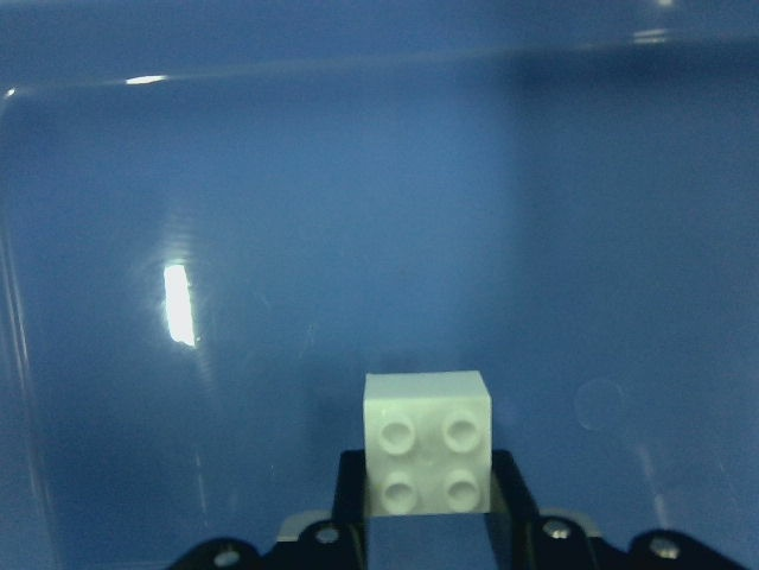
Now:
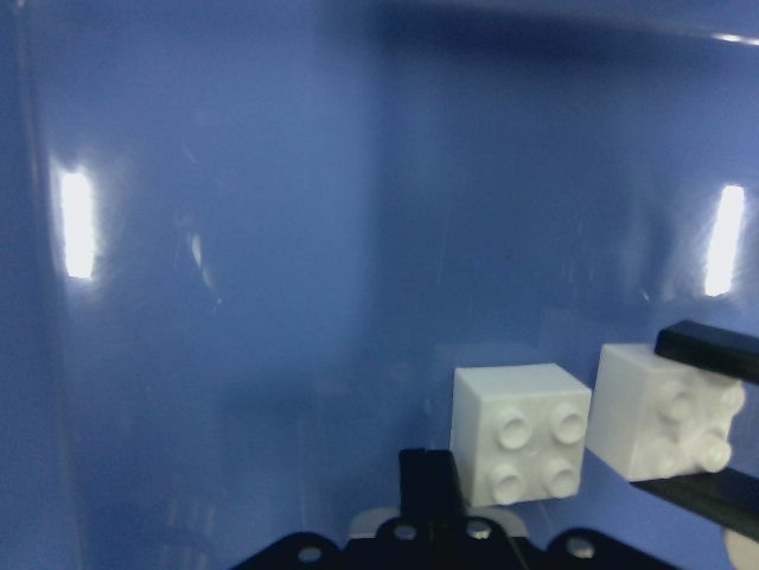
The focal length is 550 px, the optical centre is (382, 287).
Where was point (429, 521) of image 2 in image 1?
on the gripper
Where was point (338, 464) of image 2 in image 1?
[258, 479]
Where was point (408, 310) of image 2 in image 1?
[309, 325]
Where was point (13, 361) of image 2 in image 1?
out of view
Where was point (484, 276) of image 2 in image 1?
[381, 289]
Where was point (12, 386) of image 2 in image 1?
out of view
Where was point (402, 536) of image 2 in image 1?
on the gripper
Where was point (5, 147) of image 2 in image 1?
out of view
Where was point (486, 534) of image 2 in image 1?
on the gripper
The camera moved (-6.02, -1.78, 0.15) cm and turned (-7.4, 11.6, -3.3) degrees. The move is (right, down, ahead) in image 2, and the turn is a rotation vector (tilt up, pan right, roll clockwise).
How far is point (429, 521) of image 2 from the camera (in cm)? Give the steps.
Same point in image 1: it moves with the camera, so can't triangulate
Depth by eye: about 12.0 cm
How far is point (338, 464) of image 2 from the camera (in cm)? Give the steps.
Same point in image 1: (258, 479)
Lens distortion: small
With the camera's turn undone = (258, 479) rotated by (7.4, -11.6, 3.3) degrees = (131, 402)
Disparity in x = 131 - 338 = -207 px
Pixels from centre = 131 - 382 = -251 px
Depth = (focal length * move right - pixels from centre * move ahead) / disparity = (550 * (-6.02) - (-251) * 0.15) / (-207) = (-3311 - (-37.65)) / (-207) = -3273.35 / (-207) = 15.8 cm
